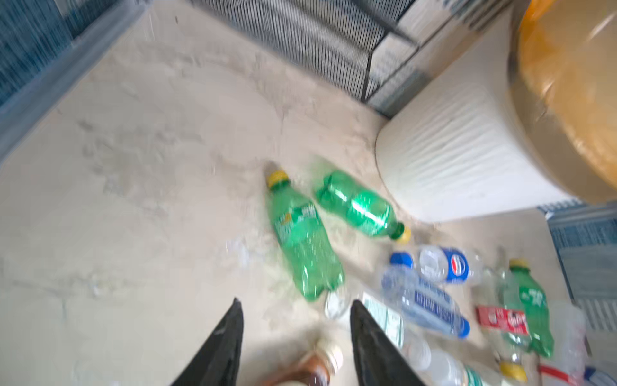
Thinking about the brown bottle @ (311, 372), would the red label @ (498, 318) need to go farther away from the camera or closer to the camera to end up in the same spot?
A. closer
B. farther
A.
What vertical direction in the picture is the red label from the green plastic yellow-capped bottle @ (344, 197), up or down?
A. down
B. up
A.
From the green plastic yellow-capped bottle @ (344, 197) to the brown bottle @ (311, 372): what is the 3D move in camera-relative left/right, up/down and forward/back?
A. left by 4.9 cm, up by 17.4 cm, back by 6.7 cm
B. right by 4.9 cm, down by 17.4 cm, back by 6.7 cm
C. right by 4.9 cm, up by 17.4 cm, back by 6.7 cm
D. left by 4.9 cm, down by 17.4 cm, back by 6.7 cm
D.
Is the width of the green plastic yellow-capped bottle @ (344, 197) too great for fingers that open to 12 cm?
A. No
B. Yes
A.
